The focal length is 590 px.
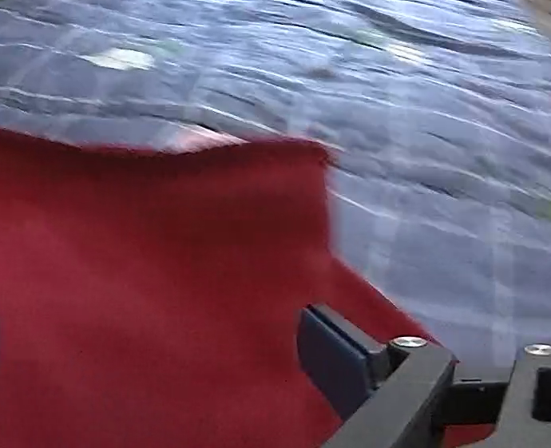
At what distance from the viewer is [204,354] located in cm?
20.7

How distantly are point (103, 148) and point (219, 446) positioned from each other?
0.507 ft

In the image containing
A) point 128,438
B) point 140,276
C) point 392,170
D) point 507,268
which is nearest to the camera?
point 128,438

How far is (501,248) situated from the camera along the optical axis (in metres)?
0.316

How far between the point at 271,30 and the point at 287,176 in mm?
292

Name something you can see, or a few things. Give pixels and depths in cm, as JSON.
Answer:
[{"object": "bedspread", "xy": [300, 35], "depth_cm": 51.4}]

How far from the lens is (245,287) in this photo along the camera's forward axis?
0.234m

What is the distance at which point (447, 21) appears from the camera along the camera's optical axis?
643 millimetres

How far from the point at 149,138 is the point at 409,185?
15.7cm

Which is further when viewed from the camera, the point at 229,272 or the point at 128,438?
the point at 229,272

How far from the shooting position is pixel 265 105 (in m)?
0.394

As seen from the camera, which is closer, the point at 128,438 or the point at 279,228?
the point at 128,438

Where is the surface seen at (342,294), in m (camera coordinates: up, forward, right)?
(-0.029, 0.244, 0.028)

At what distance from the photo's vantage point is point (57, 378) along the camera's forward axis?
7.35 inches

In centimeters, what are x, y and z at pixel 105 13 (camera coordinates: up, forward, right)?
(20.0, 52.3, -15.7)

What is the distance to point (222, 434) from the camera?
183 mm

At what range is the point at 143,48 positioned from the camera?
18.31 inches

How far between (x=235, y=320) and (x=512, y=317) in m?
0.140
